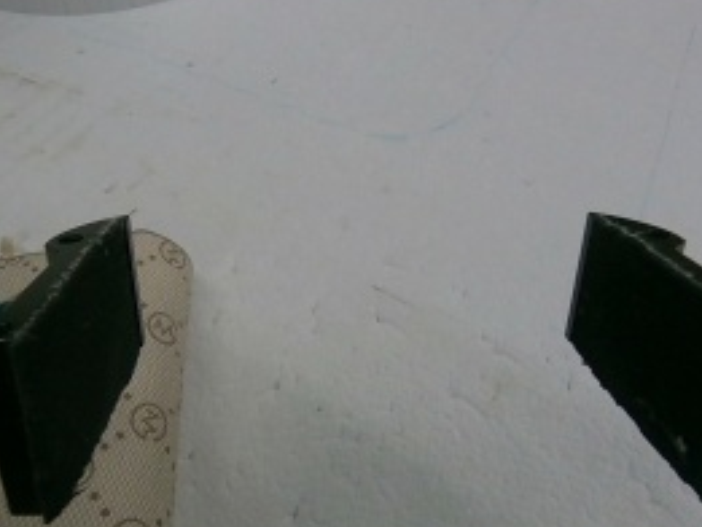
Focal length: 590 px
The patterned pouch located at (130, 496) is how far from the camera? About 11 cm from the camera.
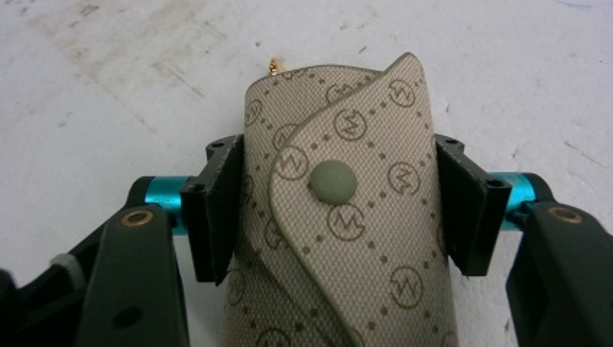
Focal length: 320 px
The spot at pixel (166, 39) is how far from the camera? About 14 cm from the camera.
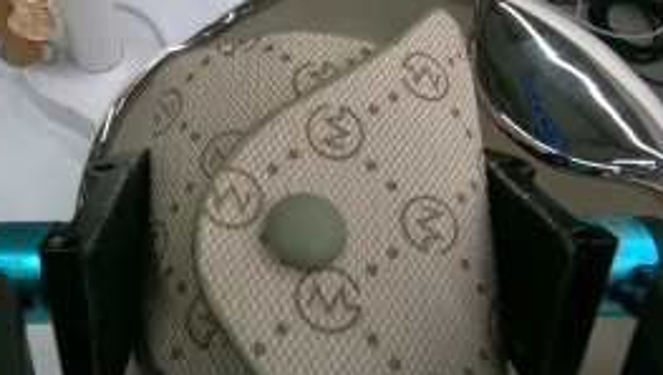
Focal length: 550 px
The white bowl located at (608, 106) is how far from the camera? About 10 cm from the camera.
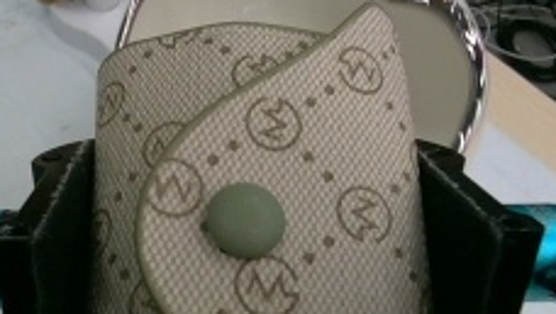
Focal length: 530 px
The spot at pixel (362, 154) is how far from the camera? About 9 cm from the camera.
